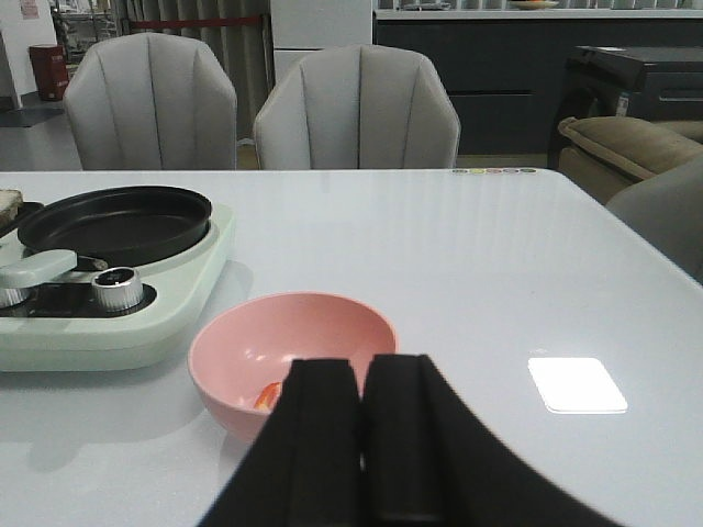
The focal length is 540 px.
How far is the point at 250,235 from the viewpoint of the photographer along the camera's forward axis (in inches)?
26.05

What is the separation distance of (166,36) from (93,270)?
58.44 inches

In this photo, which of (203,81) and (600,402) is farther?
(203,81)

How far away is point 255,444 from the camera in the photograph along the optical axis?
0.280ft

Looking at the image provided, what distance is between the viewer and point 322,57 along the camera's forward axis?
51.64 inches

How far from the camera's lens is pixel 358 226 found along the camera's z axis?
687mm

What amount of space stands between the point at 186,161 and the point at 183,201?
1.28 m

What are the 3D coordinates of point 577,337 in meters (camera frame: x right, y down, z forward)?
(0.194, 0.074, 0.463)

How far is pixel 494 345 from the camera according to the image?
0.45 m

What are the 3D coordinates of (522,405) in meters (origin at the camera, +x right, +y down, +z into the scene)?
(0.123, 0.110, 0.385)

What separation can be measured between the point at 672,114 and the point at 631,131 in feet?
1.01

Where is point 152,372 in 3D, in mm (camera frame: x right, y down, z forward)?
(-151, 93, 417)

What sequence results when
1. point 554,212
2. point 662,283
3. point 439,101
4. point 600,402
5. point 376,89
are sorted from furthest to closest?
point 376,89 → point 439,101 → point 554,212 → point 662,283 → point 600,402

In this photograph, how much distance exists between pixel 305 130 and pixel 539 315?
93.1cm

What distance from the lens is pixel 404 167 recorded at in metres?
1.31

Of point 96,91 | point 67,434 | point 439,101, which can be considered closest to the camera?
point 67,434

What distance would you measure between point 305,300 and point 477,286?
214 mm

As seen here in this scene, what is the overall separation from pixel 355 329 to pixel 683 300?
0.34 metres

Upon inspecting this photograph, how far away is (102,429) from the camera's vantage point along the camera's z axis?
364 millimetres

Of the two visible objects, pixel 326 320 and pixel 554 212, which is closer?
pixel 326 320

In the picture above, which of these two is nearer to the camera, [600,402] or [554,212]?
[600,402]

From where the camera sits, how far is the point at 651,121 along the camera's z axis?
1636 millimetres

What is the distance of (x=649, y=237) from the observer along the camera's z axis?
2.308ft
